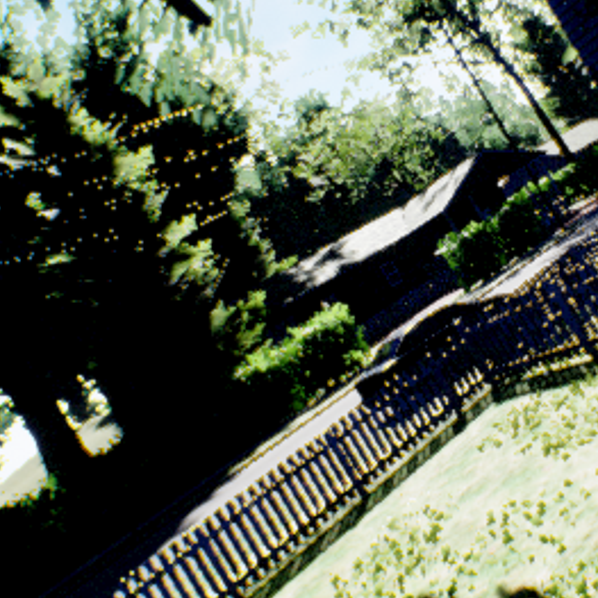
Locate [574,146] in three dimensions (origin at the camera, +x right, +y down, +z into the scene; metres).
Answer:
(24.96, -13.86, 61.79)

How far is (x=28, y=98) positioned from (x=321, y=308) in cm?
1938

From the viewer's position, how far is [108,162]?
34.2 m

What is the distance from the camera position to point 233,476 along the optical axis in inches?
974

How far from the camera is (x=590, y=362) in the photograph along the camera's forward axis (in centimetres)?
1159

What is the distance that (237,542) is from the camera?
11910 mm

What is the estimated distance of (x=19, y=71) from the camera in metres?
44.6

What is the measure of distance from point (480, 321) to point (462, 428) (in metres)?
2.17

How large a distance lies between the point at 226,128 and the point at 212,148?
208 cm

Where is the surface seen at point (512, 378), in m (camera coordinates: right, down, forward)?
(4.20, 1.55, 13.87)

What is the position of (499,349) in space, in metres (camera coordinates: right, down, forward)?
(3.89, 0.96, 13.71)

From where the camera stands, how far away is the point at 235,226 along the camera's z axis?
216 ft

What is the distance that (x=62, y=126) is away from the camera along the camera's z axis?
112 ft

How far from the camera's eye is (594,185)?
174 ft

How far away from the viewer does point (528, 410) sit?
36.9ft
